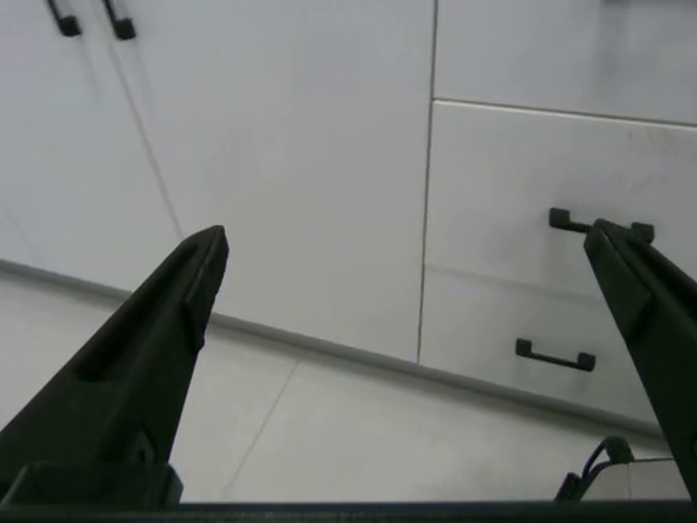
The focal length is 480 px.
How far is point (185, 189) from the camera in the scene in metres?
0.645

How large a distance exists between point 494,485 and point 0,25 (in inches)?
34.05

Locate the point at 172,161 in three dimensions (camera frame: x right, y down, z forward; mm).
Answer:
(-225, -127, 622)

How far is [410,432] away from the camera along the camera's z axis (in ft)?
2.361

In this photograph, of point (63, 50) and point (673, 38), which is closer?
point (673, 38)

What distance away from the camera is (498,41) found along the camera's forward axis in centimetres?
41.1

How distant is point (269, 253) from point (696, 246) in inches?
19.92

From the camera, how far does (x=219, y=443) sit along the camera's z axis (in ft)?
2.414

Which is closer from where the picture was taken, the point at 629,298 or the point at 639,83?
the point at 629,298

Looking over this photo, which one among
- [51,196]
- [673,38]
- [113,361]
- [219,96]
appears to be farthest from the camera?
[51,196]

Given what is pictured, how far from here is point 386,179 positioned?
20.97 inches

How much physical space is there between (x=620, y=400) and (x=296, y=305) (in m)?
0.473

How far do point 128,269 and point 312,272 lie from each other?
34.6 cm

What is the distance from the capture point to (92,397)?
79mm

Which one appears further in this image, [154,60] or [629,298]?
[154,60]

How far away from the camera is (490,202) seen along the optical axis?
50.7 centimetres

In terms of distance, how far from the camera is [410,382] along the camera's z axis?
2.534 feet

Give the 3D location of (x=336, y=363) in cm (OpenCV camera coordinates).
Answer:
(-2.0, 17.5, 80.8)

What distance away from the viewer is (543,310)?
1.869 ft

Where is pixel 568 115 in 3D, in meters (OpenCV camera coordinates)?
(0.204, -0.135, 0.428)

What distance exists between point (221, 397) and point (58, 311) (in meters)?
0.392

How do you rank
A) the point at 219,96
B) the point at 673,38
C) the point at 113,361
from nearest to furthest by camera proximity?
the point at 113,361, the point at 673,38, the point at 219,96

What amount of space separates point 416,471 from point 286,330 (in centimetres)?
28.8
